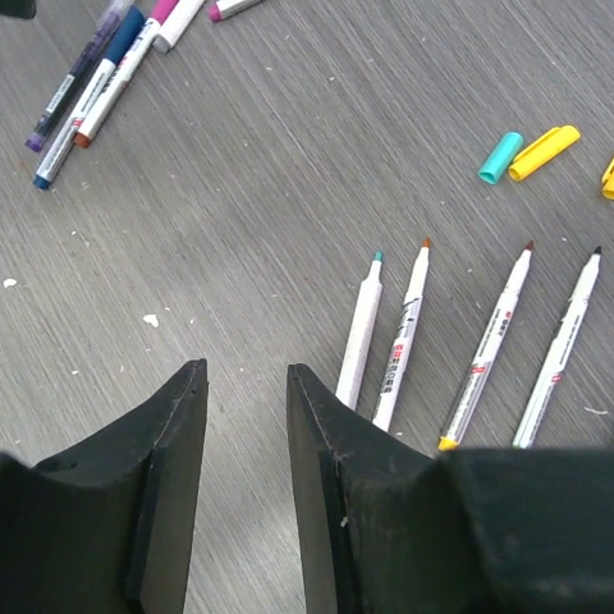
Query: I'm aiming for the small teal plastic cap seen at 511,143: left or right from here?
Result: Right
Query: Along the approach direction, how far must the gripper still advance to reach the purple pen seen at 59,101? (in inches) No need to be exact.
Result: 10 in
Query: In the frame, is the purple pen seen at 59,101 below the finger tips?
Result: No
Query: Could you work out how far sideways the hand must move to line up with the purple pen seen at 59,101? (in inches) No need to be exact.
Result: Left: 5 in
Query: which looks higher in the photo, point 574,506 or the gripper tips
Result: The gripper tips
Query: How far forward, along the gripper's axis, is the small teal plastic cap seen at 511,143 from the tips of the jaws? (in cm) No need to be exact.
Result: 19 cm
